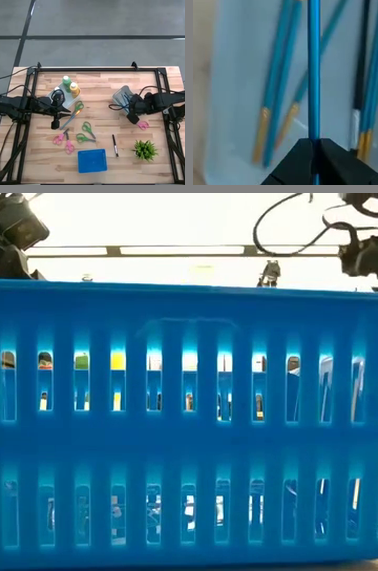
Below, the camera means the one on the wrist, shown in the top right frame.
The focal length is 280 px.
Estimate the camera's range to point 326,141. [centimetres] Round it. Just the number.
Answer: 10
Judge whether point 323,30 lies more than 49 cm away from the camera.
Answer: no
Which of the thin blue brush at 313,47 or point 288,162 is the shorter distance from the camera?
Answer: point 288,162
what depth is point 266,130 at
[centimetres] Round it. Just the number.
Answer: 22
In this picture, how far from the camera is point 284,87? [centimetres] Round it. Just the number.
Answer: 22
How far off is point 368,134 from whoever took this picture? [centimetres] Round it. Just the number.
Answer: 23
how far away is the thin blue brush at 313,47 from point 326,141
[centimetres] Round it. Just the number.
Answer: 3
